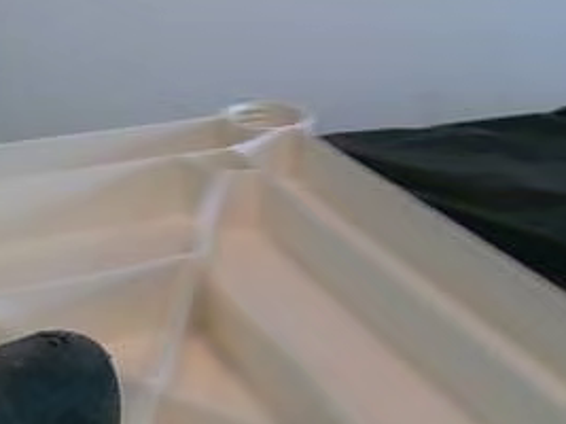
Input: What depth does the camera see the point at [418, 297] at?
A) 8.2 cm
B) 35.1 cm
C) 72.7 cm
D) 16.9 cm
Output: B)
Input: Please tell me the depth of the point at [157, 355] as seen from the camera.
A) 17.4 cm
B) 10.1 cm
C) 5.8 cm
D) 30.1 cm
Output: D)
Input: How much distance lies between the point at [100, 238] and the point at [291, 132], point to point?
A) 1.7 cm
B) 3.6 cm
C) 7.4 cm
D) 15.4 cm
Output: D)
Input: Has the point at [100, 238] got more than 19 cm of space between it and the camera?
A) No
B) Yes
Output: B)
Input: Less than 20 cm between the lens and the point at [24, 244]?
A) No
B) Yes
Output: A)
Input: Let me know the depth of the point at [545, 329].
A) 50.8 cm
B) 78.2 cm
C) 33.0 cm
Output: C)
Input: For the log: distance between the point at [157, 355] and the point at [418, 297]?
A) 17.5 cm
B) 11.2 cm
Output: B)
